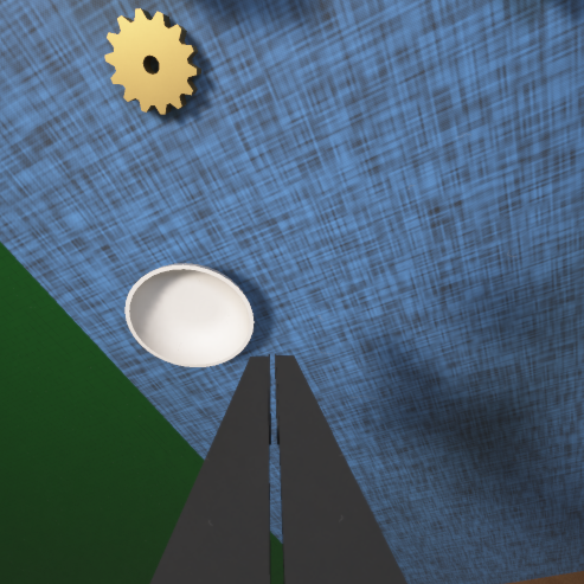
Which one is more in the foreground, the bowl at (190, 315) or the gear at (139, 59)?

The gear

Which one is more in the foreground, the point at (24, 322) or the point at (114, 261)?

The point at (114, 261)

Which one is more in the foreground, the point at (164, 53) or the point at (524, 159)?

The point at (164, 53)

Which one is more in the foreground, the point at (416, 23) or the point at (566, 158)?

The point at (416, 23)

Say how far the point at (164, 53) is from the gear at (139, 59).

1.3 cm

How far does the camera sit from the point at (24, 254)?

24.3 cm

